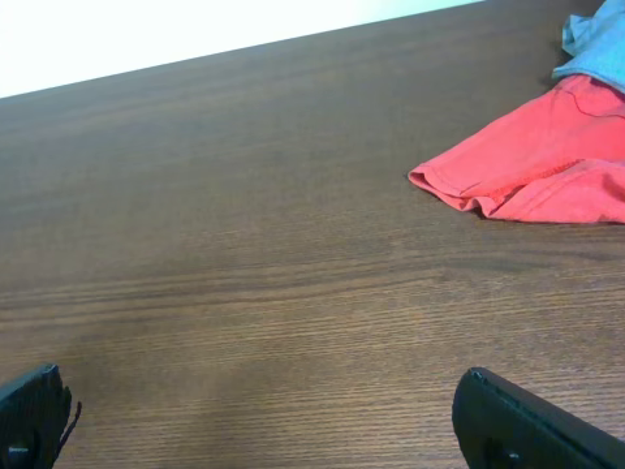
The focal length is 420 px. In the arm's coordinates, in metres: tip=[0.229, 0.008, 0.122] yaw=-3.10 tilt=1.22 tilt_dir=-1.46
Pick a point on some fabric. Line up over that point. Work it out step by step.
Fabric: pixel (570, 162)
Going straight down, the gripper lands: below the picture
Gap right in the picture ≈ 0.202 m
Gap up in the picture ≈ 0.207 m
Picture right, in the arm's axes = (cos(yaw), sin(yaw)) = (cos(-3.10), sin(-3.10)) = (-0.999, -0.042)
Picture up, in the arm's axes = (-sin(yaw), cos(yaw)) = (0.042, -0.999)
Move = gap right × picture right + gap up × picture up = 0.202 × (-0.999, -0.042) + 0.207 × (0.042, -0.999) = (-0.193, -0.215) m
Target = tip + move = (0.229, 0.008) + (-0.193, -0.215) = (0.036, -0.207) m
Distance to move = √((-0.193)² + (-0.215)²) = 0.289 m
Lined up already (within 0.02 m)? 0.289 ≥ 0.02, so no
